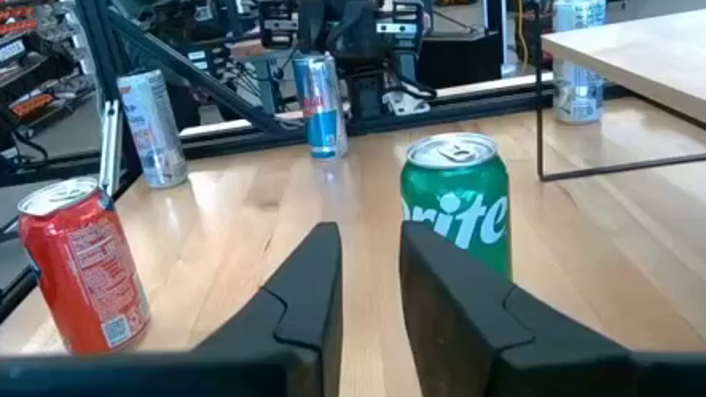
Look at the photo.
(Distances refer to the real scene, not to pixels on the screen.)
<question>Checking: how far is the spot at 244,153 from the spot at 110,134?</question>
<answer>roughly 7.6 inches</answer>
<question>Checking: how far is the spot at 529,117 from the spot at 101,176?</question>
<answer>roughly 23.8 inches</answer>
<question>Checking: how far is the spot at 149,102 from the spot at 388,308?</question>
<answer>roughly 16.6 inches</answer>
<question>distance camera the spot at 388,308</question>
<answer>The depth is 15.3 inches.</answer>
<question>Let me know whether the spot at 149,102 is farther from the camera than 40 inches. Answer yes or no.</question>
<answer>No</answer>
